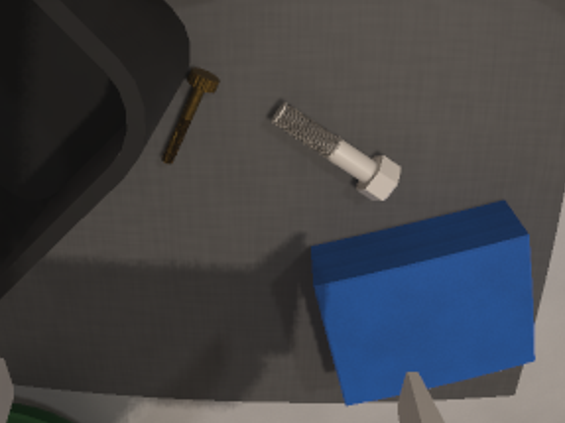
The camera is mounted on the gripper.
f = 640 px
**Question:** Okay, the spot at 156,272 versus the bolt located at 189,109: which one's closer to the camera?
**Answer:** The bolt located at 189,109.

**Question:** please estimate depth for the box located at 428,302
**Answer:** Roughly 198 millimetres from the viewpoint.

**Question:** Estimate how far from the lens the spot at 502,20 is.
**Answer:** It's about 185 millimetres away.

**Question:** Between the spot at 237,79 and the spot at 528,420, which is nearer the lens?
**Answer:** The spot at 237,79 is the nearer one.

**Question:** The spot at 252,115 is how far from the camera?
**Answer:** It's 199 millimetres away.

**Question:** Please compute the straight-line distance between the bolt located at 189,109 and the box located at 428,302.
**Answer:** Looks like 96 millimetres.

**Question:** Please determine how far apart the spot at 156,272 and the spot at 528,420 are.
**Answer:** Best guess: 175 millimetres.

**Question:** How much is the distance from the spot at 252,115 to the spot at 237,79?
**Answer:** I'd say 12 millimetres.

